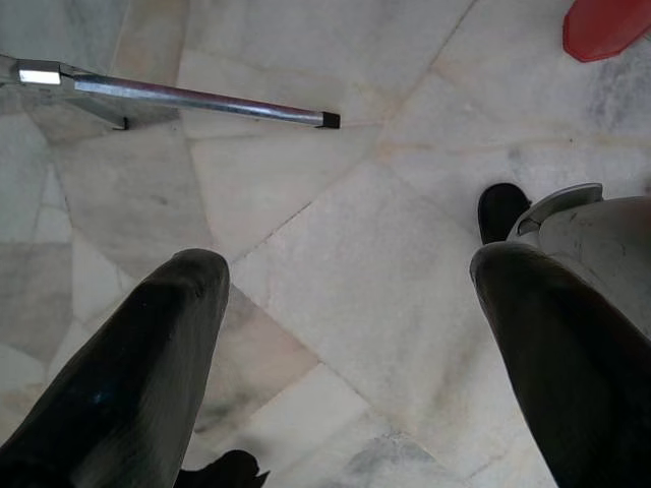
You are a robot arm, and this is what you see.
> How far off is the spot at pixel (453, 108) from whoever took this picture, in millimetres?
About 589 mm.
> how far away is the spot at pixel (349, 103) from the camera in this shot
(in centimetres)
62.9 cm from the camera.
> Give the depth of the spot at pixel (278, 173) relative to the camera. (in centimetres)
I'd estimate 67.5 cm.
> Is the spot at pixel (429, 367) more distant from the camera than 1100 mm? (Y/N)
N
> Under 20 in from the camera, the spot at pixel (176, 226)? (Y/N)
N
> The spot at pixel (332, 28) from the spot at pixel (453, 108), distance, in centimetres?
They're about 22.0 cm apart.
